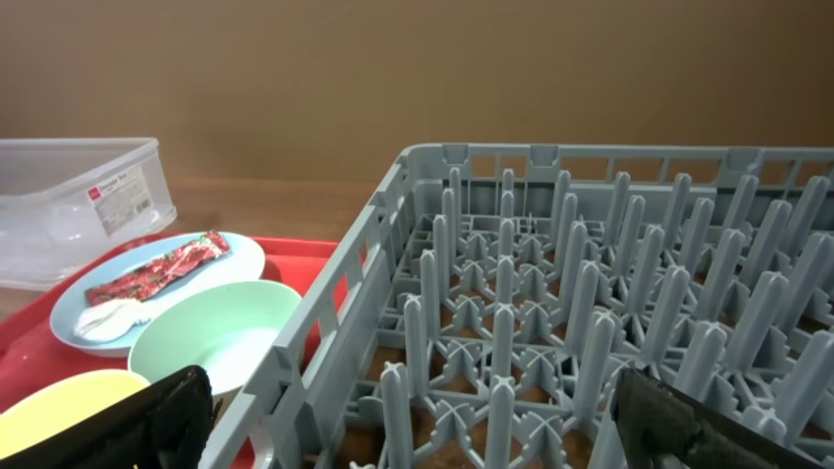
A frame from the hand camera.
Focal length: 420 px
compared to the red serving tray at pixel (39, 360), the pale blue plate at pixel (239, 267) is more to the right in this shot.
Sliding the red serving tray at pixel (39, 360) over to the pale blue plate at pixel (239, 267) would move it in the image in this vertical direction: up.
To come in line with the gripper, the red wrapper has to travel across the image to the right.
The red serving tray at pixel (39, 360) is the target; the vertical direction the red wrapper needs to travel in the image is down.
